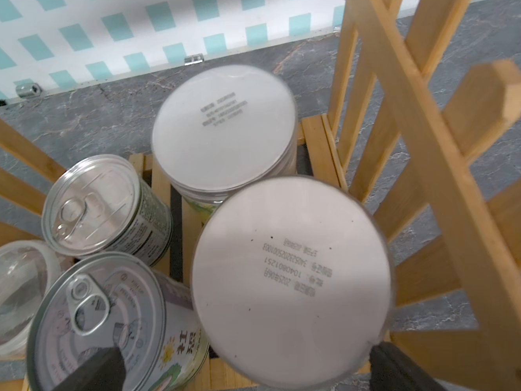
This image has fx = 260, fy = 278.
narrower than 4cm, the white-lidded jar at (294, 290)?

no

